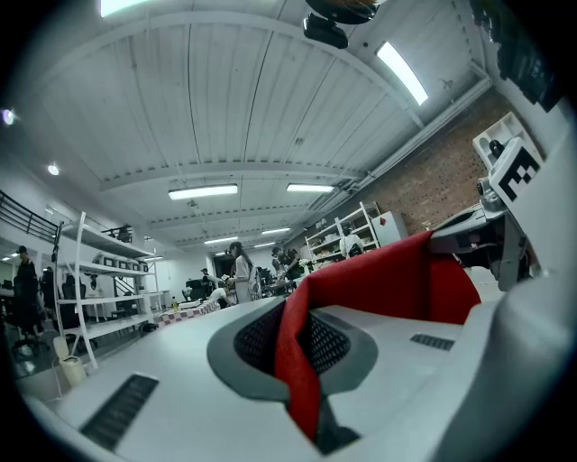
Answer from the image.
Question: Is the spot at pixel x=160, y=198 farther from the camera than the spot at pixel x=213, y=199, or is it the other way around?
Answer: the spot at pixel x=213, y=199

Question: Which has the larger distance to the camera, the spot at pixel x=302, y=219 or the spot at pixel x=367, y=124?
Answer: the spot at pixel x=302, y=219

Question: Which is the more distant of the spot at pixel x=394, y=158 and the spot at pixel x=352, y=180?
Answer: the spot at pixel x=352, y=180

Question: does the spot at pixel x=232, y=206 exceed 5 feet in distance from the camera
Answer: yep

